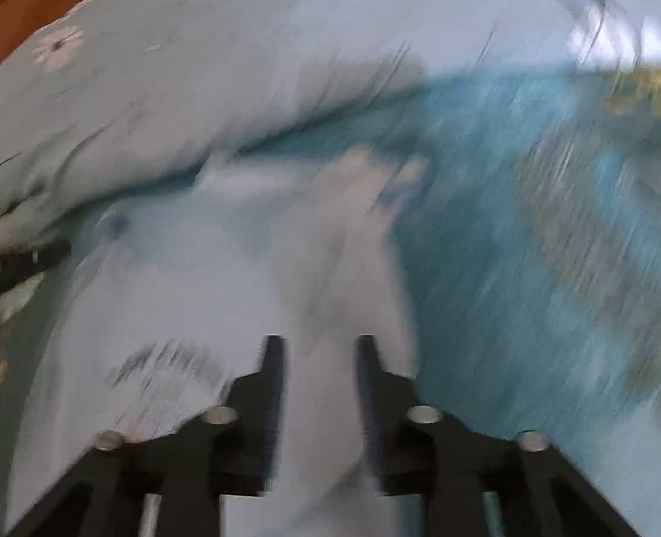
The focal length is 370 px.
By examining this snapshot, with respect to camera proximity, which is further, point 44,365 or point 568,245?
point 44,365

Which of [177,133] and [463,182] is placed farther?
[177,133]

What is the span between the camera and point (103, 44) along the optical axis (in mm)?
572

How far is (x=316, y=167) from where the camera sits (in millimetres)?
271

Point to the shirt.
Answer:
(348, 249)

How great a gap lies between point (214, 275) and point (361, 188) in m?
0.12

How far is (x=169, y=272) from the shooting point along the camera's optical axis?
0.28 metres

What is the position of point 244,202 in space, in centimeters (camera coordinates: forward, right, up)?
(28.4, -6.9, 5.3)

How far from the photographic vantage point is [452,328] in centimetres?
17.2

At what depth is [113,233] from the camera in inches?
13.79

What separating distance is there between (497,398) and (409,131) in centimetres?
19.2

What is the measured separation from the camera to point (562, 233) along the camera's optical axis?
0.17 metres

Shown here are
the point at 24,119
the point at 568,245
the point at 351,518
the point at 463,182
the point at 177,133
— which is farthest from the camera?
the point at 24,119

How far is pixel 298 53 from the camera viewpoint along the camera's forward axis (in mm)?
289

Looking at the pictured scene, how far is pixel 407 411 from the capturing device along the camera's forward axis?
0.281 feet

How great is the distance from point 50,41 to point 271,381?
0.92 meters

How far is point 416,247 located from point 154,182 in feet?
0.95

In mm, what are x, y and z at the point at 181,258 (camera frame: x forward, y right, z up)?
(282, -122, 8)
